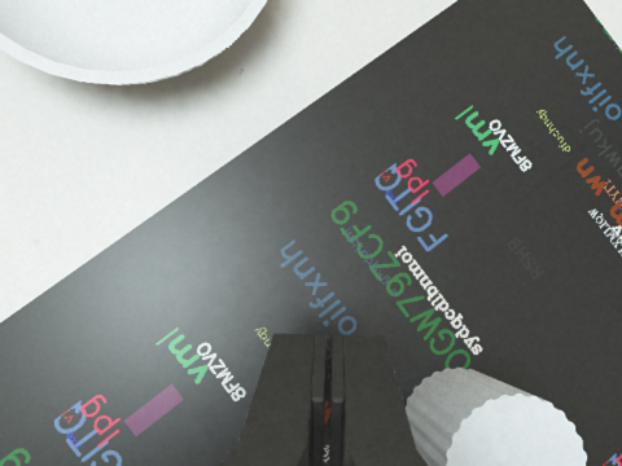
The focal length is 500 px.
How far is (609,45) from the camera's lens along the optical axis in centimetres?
14.0

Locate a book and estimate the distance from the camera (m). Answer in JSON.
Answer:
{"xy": [410, 234], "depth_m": 0.129}

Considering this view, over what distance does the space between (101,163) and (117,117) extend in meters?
0.013

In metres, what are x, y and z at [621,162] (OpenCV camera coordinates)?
(0.086, -0.020, 0.138)

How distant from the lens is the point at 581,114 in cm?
13.8

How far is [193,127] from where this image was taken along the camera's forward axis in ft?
0.458

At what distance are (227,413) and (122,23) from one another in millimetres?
105

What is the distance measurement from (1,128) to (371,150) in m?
0.097

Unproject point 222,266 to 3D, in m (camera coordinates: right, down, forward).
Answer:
(-0.022, 0.008, 0.124)

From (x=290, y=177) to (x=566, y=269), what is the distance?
77 mm

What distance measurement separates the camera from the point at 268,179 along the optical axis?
12.7cm

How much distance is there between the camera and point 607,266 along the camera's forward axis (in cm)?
13.4

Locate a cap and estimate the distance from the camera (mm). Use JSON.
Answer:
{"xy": [487, 423], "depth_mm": 97}

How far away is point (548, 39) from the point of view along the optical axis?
139mm

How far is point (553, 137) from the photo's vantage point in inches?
5.36

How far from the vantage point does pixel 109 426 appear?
0.387 ft
